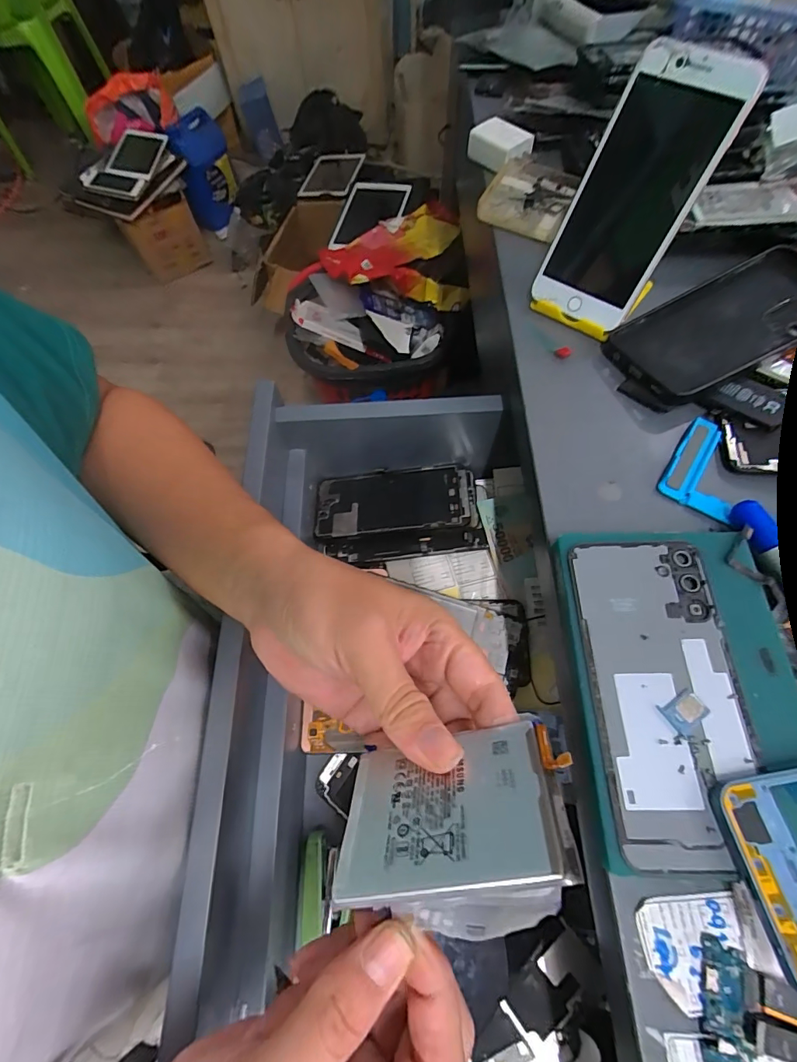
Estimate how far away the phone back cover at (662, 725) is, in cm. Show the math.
Edge pixels: (639, 543), (701, 871)
True size parallel to the image plane ≈ 16.9 cm
Size in pixels = sqrt((701 - 639)^2 + (871 - 543)^2) = 334 px
Focal length ≈ 450 px
Distance = focal length * true size / size in pixels = 450 * 16.9 / 334 = 22.8 cm
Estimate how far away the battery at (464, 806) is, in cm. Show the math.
Edge pixels: (334, 876), (567, 843)
True size parallel to the image plane ≈ 9.0 cm
Size in pixels = sqrt((567 - 334)^2 + (876 - 843)^2) = 235 px
Distance = focal length * true size / size in pixels = 450 * 9.0 / 235 = 17.2 cm
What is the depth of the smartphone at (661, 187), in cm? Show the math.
Edge pixels: (715, 48), (574, 330)
True size parallel to the image plane ≈ 21.6 cm
Size in pixels = sqrt((715 - 574)^2 + (330 - 48)^2) = 315 px
Distance = focal length * true size / size in pixels = 450 * 21.6 / 315 = 30.9 cm
